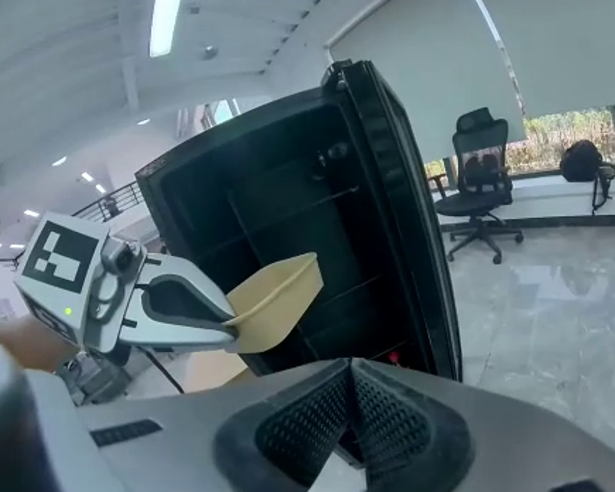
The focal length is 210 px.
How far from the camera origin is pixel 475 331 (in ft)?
2.642

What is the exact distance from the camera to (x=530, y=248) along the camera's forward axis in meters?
1.061

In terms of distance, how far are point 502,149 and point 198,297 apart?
2.104 meters

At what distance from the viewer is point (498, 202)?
3.732 ft

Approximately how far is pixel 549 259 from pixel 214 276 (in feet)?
5.963

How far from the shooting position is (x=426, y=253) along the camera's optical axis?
303 mm

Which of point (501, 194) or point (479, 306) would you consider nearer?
point (479, 306)

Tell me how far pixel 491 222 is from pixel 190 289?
2.174 meters

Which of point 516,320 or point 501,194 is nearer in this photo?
point 516,320

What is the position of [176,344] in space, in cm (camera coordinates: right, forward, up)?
(-12.4, 17.8, -8.7)

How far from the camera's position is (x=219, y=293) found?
0.708 ft

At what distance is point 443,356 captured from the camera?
36.4cm

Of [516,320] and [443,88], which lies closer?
[516,320]

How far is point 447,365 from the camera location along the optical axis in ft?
1.208

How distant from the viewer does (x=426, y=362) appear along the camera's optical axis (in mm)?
407

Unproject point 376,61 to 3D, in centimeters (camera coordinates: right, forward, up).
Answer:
(63.1, 181.8, 198.6)

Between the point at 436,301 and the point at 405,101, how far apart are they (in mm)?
2288

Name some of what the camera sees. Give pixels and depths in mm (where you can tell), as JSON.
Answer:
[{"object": "container", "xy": [276, 299], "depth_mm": 243}, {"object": "office chair", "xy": [482, 178], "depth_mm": 1404}, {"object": "fridge", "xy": [311, 228]}]
